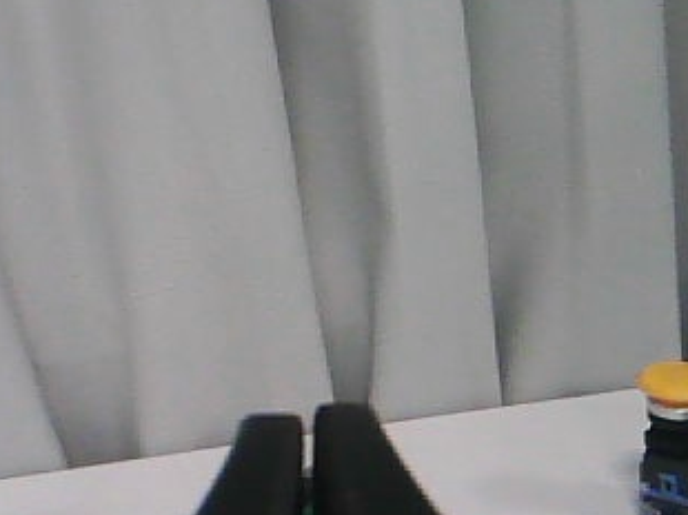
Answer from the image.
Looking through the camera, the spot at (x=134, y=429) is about 26.9 inches away.
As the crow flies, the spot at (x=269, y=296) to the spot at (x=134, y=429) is 4.9 inches.
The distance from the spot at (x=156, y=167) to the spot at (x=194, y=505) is 7.5 inches.
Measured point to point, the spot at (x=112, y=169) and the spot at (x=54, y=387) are 6.0 inches apart.
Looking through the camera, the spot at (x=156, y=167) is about 24.0 inches away.
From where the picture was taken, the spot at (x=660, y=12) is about 24.3 inches away.
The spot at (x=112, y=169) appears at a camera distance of 24.1 inches.
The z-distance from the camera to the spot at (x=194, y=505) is 24.3 inches.
